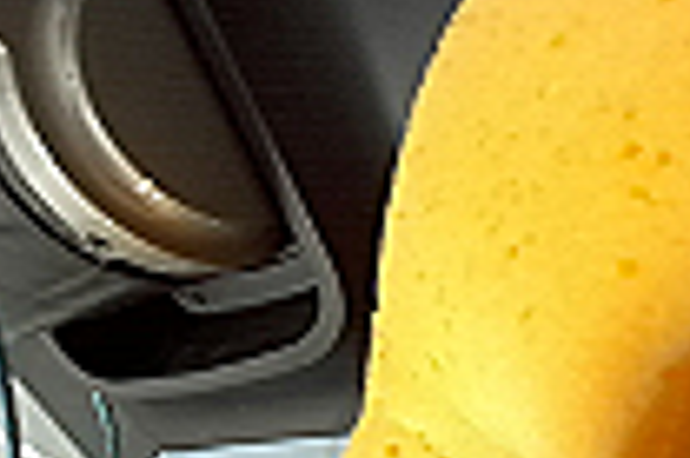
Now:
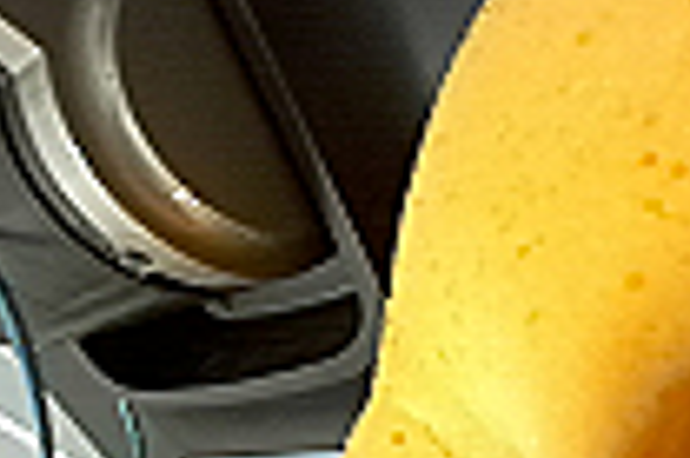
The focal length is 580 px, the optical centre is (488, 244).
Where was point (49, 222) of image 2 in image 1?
[15, 210]
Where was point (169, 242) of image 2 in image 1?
[129, 229]
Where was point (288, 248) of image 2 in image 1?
[247, 235]
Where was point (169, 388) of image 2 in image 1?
[141, 376]
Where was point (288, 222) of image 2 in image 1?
[247, 213]
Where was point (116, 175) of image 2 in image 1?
[79, 168]
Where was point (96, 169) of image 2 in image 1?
[61, 163]
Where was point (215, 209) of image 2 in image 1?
[174, 199]
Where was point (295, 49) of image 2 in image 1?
[253, 50]
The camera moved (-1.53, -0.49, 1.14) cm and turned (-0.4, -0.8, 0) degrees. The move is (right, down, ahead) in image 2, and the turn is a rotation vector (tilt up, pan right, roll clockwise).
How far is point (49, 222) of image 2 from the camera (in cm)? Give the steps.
Same point in image 1: (15, 210)
Lens distortion: small
With the camera's turn undone = (15, 210) rotated by (0.4, 0.8, 0) degrees = (28, 206)
Parallax in x = 28 - 49 = -21 px
Pixels from centre = 28 - 488 = -460 px
Depth = (focal length · move right - pixels from centre · move ahead) / parallax = (580 · (-1.53) - (-460) · 1.14) / (-21) = (-887.4 - (-524.4)) / (-21) = -363 / (-21) = 17.3 cm
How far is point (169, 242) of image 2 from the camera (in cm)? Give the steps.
Same point in image 1: (129, 229)
Lens distortion: small
With the camera's turn undone = (129, 229) rotated by (0.4, 0.8, 0) degrees = (140, 225)
Parallax in x = 140 - 169 = -29 px
Pixels from centre = 140 - 488 = -348 px
Depth = (focal length · move right - pixels from centre · move ahead) / parallax = (580 · (-1.53) - (-348) · 1.14) / (-29) = (-887.4 - (-396.72)) / (-29) = -490.68 / (-29) = 16.9 cm
